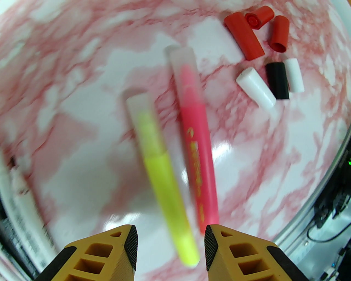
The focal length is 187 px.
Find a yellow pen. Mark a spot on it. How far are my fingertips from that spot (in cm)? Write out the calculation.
Where the fingertips would meet: at (160, 226), depth ≈ 9.2 cm
Yellow pen: at (164, 181), depth ≈ 10.7 cm
Forward = object depth − fingertip depth = 10.7 − 9.2 = 1.5 cm
Right of the fingertips ≈ 0.2 cm
Down from the fingertips ≈ -2.2 cm
Total distance = √(forward² + right² + down²) = √(1.5² + 0.2² + (-2.2)²) = 2.7 cm
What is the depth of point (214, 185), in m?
0.12
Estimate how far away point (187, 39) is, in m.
0.11
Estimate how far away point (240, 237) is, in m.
0.07
